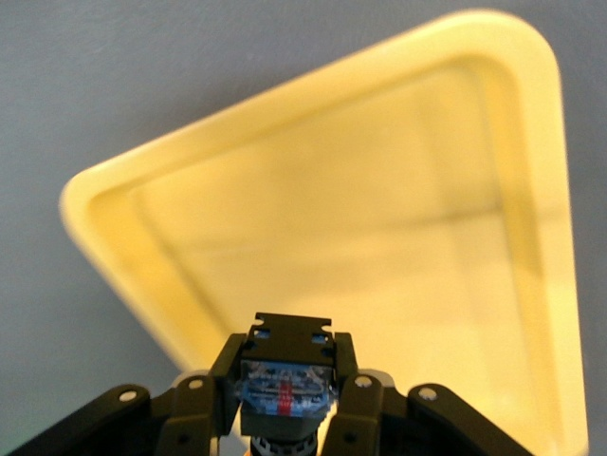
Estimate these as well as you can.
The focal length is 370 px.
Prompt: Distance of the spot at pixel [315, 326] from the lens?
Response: Close to 15 cm.

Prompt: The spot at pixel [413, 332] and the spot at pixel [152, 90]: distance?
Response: Around 23 cm.

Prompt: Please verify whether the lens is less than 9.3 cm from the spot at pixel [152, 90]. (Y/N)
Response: N

